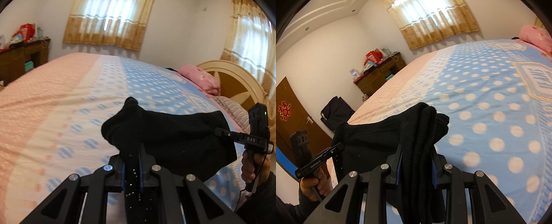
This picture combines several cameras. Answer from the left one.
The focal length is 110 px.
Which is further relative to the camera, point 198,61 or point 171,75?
point 198,61

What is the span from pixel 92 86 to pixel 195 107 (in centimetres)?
53.6

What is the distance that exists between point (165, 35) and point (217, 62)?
1.213m

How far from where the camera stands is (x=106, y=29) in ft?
5.253

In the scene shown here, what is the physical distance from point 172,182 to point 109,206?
0.132m

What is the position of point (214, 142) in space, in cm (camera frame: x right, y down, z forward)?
(15.8, 6.0, 18.6)

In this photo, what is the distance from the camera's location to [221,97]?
919 mm

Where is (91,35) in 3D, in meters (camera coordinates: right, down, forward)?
(-0.826, -1.416, 1.590)

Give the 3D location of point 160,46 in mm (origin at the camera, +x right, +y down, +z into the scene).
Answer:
(476, -1353, 2013)

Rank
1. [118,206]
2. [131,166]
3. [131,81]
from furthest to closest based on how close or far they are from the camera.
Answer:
1. [131,81]
2. [118,206]
3. [131,166]

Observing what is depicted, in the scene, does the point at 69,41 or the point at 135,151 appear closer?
the point at 135,151

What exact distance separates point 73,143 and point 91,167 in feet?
0.218

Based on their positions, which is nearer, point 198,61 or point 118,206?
point 118,206

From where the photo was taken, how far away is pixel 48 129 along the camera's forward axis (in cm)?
19.4

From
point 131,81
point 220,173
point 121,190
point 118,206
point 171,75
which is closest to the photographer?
point 121,190

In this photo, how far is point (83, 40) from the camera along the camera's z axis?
1.600 metres

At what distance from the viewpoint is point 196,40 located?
5.487 feet

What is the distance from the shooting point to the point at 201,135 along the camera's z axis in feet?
0.617

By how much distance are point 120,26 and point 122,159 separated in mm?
2248

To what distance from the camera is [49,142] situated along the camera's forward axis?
170 millimetres

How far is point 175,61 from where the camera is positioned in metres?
2.241

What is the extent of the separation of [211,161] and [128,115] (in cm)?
18.6

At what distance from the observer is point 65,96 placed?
31.6cm
